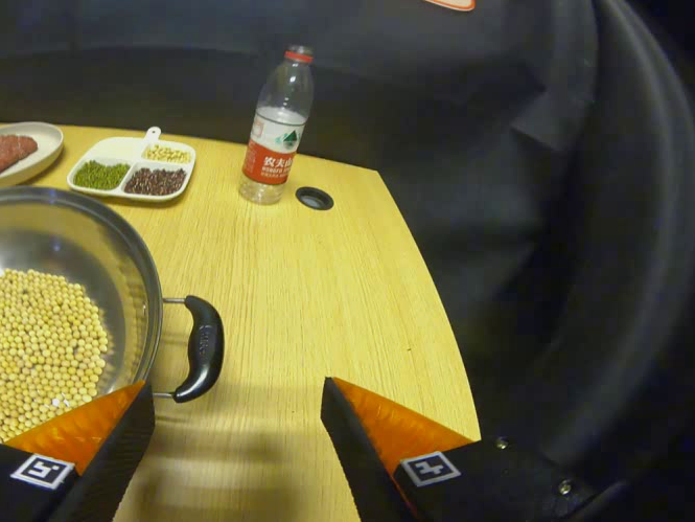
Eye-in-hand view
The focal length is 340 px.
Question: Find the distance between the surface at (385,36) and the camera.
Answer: 40.6cm

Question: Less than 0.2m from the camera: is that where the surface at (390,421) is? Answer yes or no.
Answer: Yes

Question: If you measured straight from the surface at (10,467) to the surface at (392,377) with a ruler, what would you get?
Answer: 28.4cm

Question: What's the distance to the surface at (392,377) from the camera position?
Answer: 28.7cm

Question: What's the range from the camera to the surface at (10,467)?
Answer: 3.6cm

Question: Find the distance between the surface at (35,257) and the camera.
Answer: 19.9cm

